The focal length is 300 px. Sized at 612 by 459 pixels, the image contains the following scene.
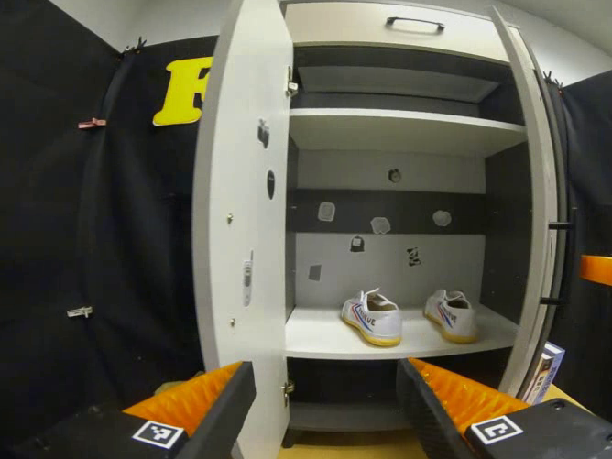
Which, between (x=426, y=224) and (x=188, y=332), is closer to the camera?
(x=426, y=224)

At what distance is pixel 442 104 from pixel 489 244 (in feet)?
1.444

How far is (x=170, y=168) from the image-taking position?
885 mm

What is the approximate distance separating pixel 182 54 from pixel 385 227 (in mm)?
1050

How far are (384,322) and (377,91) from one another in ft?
2.050

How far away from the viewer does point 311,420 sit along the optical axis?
461 millimetres

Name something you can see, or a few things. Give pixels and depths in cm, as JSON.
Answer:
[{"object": "wall stickers", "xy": [379, 224], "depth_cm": 71.0}, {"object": "book", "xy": [542, 370], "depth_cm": 32.5}]

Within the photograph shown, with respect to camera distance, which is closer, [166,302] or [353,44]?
[353,44]

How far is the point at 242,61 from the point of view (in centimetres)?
22.6

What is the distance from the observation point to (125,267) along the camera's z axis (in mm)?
861

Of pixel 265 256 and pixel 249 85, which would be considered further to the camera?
pixel 265 256

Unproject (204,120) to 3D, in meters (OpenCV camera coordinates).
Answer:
(-0.076, -0.091, 0.195)

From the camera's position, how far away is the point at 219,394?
0.108 metres

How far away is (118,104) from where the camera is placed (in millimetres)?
870

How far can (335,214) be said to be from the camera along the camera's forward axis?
2.352ft

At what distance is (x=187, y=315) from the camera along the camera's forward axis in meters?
0.882

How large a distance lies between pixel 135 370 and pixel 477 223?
125.8 cm

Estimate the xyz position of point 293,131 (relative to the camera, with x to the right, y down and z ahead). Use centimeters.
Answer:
(-2.7, -23.0, 57.6)
